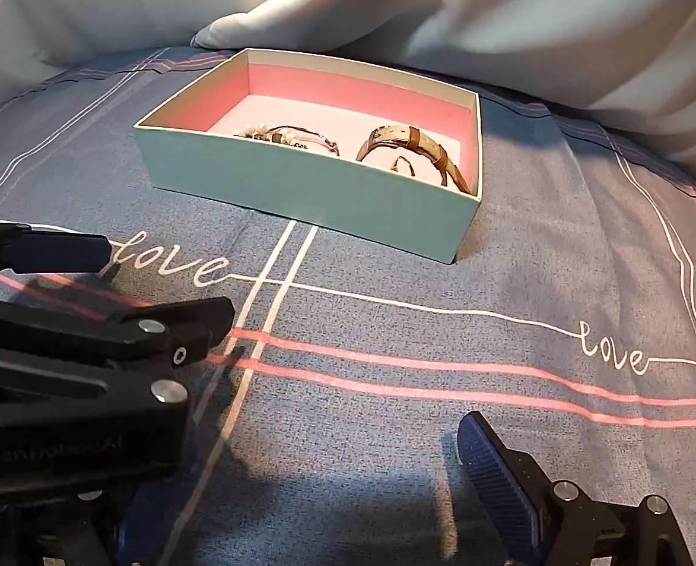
Query: How far do you reckon the spot at pixel (274, 220) is from the spot at pixel (263, 336)?
1: 0.036 m 2: 0.024 m 3: 0.078 m 4: 0.053 m
Result: 3: 0.078 m
Query: Along the viewing direction, how far away is the spot at pixel (137, 240)?
1: 0.179 m 2: 0.101 m 3: 0.057 m 4: 0.315 m
Result: 1: 0.179 m
Query: Let me know whether the spot at pixel (304, 262) is farther from the camera than 0.09 m.
1: No 2: Yes
Result: 2: Yes
Query: is the spot at pixel (263, 336) nearer to camera compared to the spot at pixel (254, 162)
1: Yes 2: No
Result: 1: Yes
Query: If I'm looking through this camera, how far away is the spot at pixel (391, 183)?
1: 0.170 m 2: 0.373 m 3: 0.077 m
Result: 1: 0.170 m
Query: How far back from the lens is the spot at pixel (328, 363)?
1: 0.099 m 2: 0.228 m 3: 0.150 m
Result: 3: 0.150 m
Query: Estimate depth: the spot at pixel (274, 220).
1: 0.205 m 2: 0.097 m 3: 0.913 m 4: 0.433 m
Result: 1: 0.205 m
